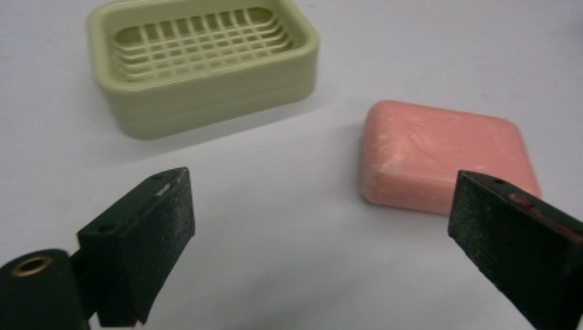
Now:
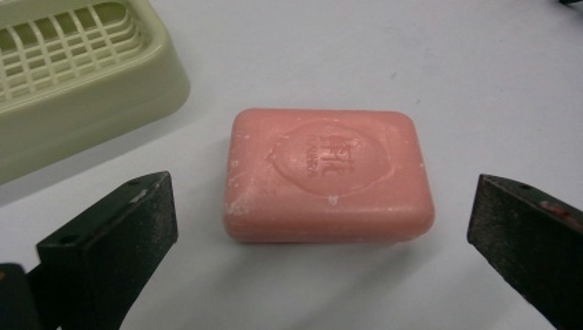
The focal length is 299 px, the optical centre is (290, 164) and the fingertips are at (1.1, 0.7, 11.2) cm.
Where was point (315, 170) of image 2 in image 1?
[446, 151]
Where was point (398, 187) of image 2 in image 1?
[512, 173]
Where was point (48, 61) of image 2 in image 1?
[216, 45]
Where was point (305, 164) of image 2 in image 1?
[438, 145]
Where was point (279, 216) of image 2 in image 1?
[420, 180]
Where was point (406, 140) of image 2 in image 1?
[515, 140]
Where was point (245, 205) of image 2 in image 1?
[395, 167]
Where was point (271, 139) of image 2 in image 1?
[409, 124]
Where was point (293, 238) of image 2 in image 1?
[418, 204]
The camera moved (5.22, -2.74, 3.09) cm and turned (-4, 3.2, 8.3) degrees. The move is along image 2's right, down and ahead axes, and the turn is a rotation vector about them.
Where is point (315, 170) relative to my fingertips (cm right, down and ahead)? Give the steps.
Same point in image 1: (446, 151)
Lens distortion: small
Corrected for the turn = (446, 151) rotated by (4, -3.2, -8.3) degrees = (422, 110)
Disparity in x = 422 - 315 = 107 px
Pixels from centre = 422 - 290 = 132 px
Depth = (focal length × move right - pixels from centre × move ahead) / disparity = (299 × 5.22 - 132 × 3.09) / 107 = (1560.78 - 407.88) / 107 = 1152.9 / 107 = 10.8 cm
Right of the camera = (x - centre x) × depth / focal length = (315 - 290) × 10.8 / 299 = 0.9 cm
Down from the camera = (y - centre y) × depth / focal length = (170 - 164) × 10.8 / 299 = 0.2 cm
Offset = (right, down, depth) - fingertips = (0.9, 0.2, 10.8) - (1.1, 0.7, 11.2) = (-0.2, -0.5, -0.4) cm
Would closing now pinch that exact spot? yes
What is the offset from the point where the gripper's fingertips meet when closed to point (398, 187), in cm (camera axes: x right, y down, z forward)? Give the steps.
Same point in image 1: (512, 173)
Lens distortion: small
Corrected for the turn = (512, 173) rotated by (4, -3.2, -8.3) degrees = (485, 122)
Disparity in x = 485 - 398 = 87 px
Pixels from centre = 485 - 290 = 195 px
Depth = (focal length × move right - pixels from centre × move ahead) / disparity = (299 × 5.22 - 195 × 3.09) / 87 = (1560.78 - 602.55) / 87 = 958.23 / 87 = 11.0 cm
Right of the camera = (x - centre x) × depth / focal length = (398 - 290) × 11.0 / 299 = 4.0 cm
Down from the camera = (y - centre y) × depth / focal length = (187 - 164) × 11.0 / 299 = 0.8 cm
Offset = (right, down, depth) - fingertips = (4.0, 0.8, 11.0) - (1.1, 0.7, 11.2) = (2.9, 0.1, -0.2) cm
Would closing now pinch that exact spot? maybe
